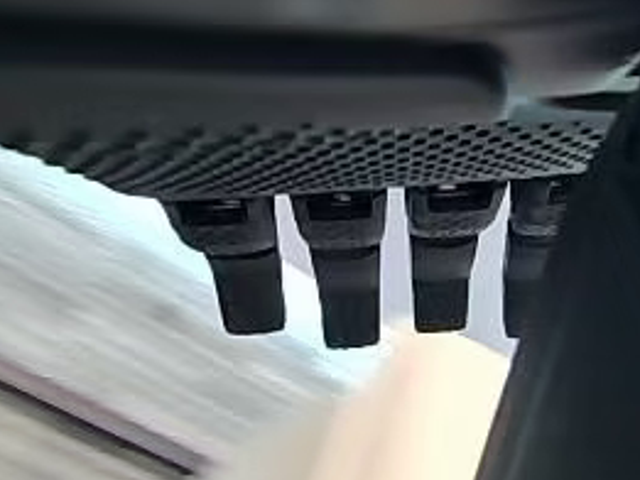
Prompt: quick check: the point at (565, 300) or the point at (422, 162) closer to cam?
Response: The point at (565, 300).

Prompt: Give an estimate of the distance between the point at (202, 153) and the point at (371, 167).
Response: About 2.0 centimetres.

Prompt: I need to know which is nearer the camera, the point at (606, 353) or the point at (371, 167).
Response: The point at (606, 353).

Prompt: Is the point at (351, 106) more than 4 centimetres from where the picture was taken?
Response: Yes.

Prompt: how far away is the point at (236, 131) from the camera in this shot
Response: About 7.4 centimetres.

